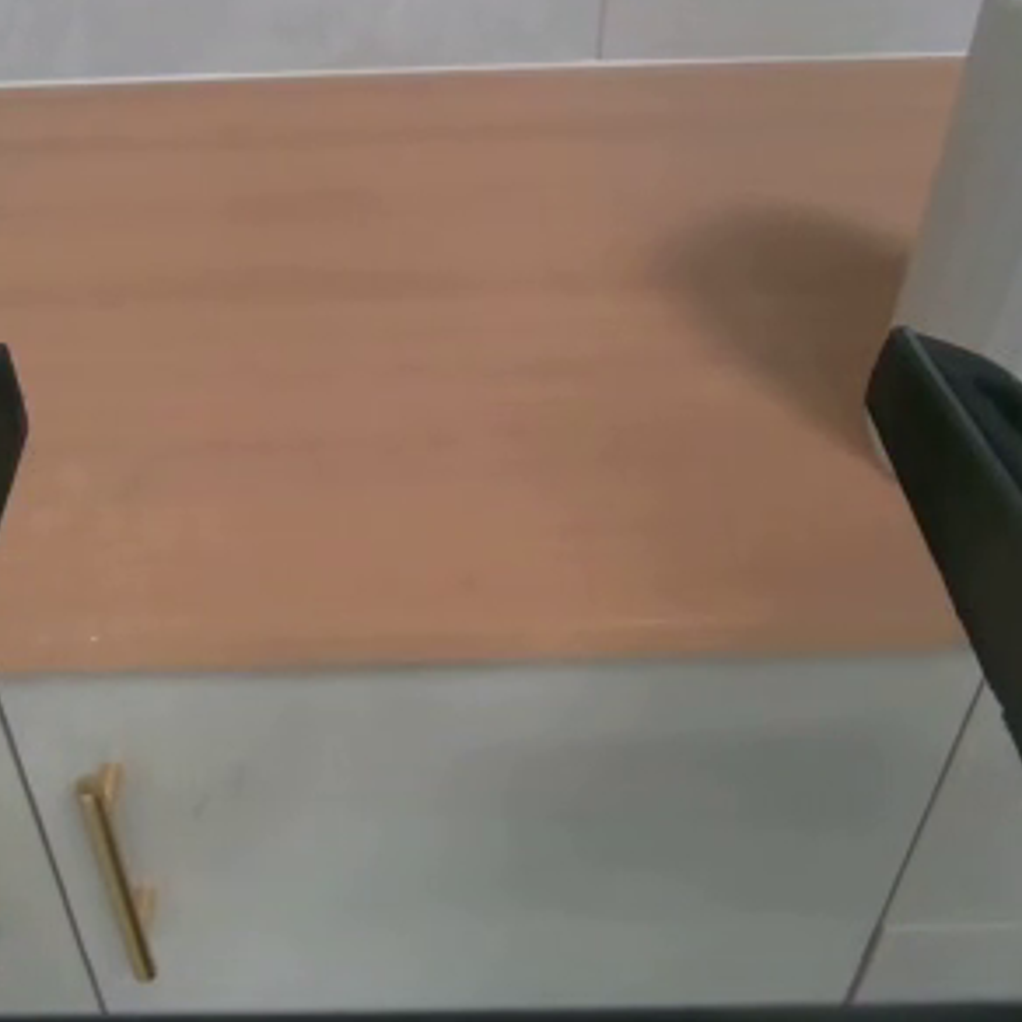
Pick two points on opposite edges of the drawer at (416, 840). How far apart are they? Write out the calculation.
Real size ≈ 39.8 cm
Edge pixels: (54, 850), (915, 827)
Size in the image = √((915 − 54)² + (850 − 827)²) = 861 px
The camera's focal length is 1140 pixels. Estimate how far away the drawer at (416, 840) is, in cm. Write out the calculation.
Depth = focal length × real size ÷ size in the image = 1140 × 39.8 ÷ 861 = 52.7 cm
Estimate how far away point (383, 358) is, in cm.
57.7
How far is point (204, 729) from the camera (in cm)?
45.4
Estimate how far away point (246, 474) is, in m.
0.504
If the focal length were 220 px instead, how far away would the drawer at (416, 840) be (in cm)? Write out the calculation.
Depth = focal length × real size ÷ size in the image = 220 × 39.8 ÷ 861 = 10.2 cm
